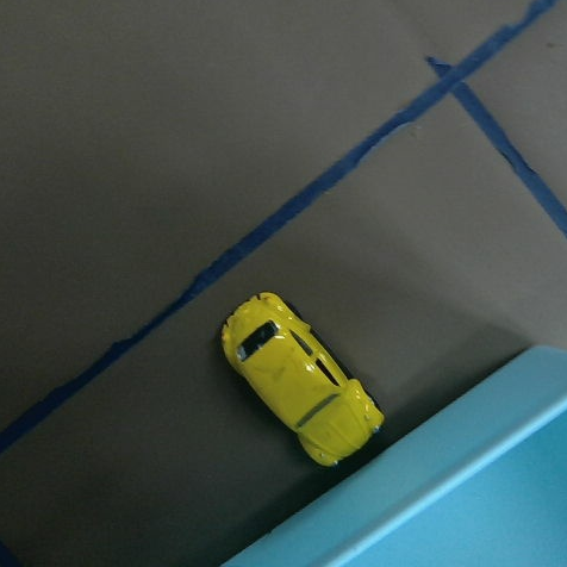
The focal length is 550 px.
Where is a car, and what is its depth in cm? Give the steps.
Location: (270, 346)
Endpoints: (237, 307), (359, 448)
Apparent size = √((359 − 237)² + (448 − 307)²) = 186 px
Physical size ≈ 10.5 cm
Distance from the camera = focal length × physical size ÷ apparent size = 550 × 10.5 ÷ 186 = 31.0 cm
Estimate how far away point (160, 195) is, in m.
0.326
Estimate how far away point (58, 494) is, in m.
0.334
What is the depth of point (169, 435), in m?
0.334
